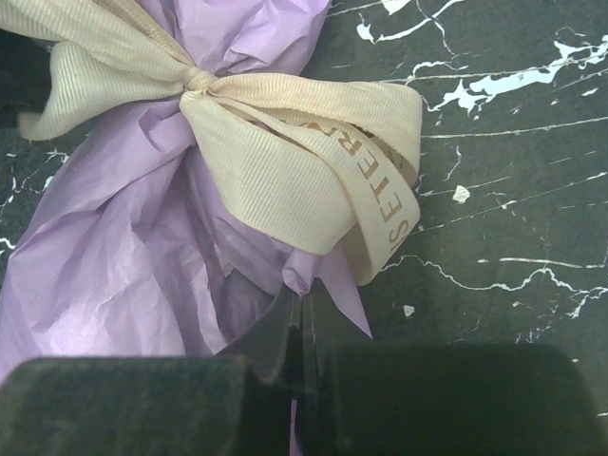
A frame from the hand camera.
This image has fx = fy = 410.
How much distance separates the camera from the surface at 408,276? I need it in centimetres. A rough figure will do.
16 centimetres
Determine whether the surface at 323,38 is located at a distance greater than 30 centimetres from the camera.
No
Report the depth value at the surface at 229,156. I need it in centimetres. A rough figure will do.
11 centimetres
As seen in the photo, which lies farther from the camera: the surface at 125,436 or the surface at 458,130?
The surface at 458,130
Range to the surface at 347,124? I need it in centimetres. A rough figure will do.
12 centimetres
